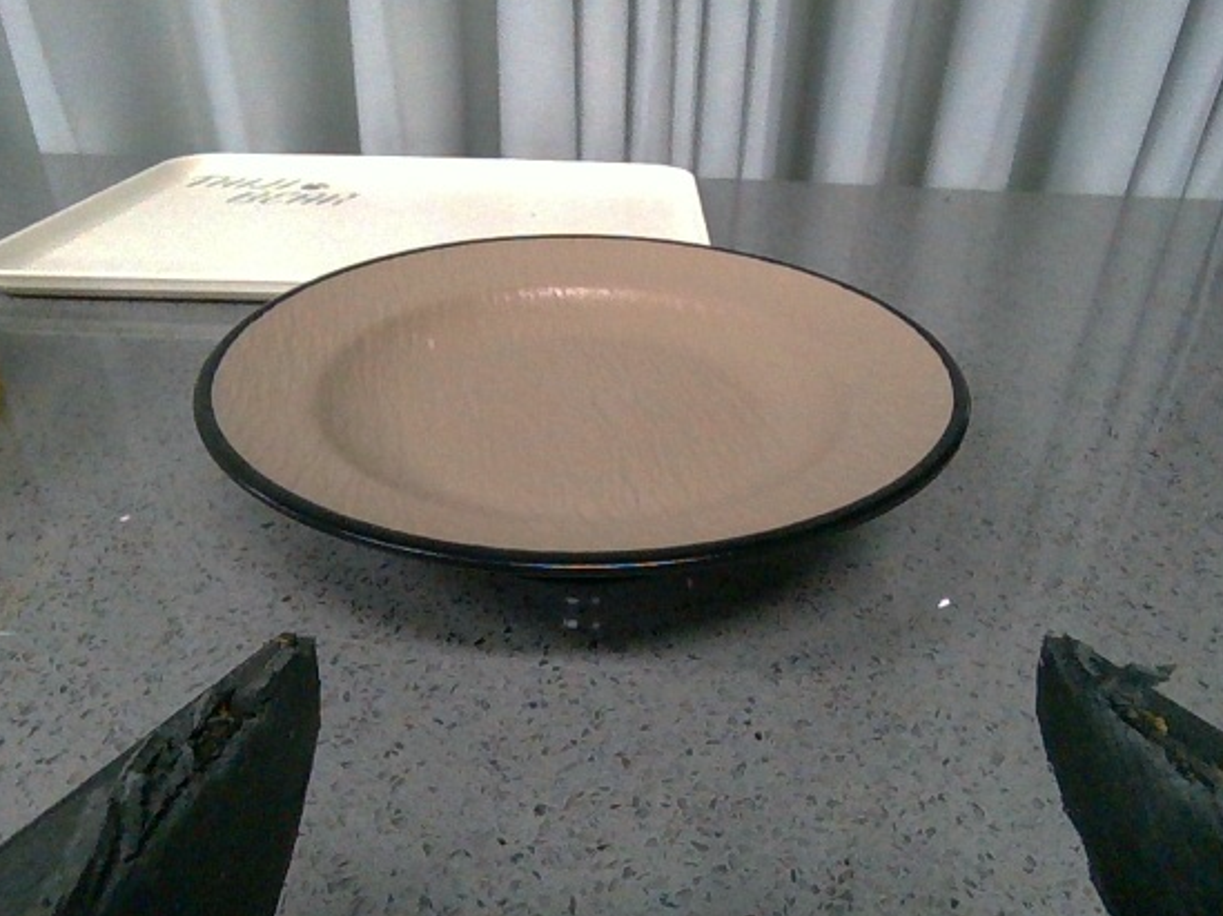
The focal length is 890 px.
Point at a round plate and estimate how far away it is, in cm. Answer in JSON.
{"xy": [586, 386], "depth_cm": 31.1}
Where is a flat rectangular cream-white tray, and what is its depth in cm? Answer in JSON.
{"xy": [319, 219], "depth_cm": 56.3}
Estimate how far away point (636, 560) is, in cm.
17.9
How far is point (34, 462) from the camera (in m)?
0.304
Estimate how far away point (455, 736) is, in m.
0.202
